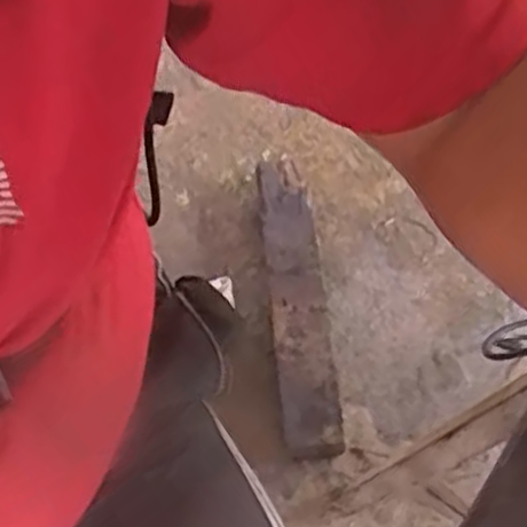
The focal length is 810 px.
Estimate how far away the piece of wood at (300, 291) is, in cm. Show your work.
Opposite edges: (280, 159), (317, 459)
Real size ≈ 36.7 cm
Apparent size = √((317 − 280)² + (459 − 159)²) = 302 px
Depth = focal length × real size / apparent size = 810 × 36.7 / 302 = 98.4 cm
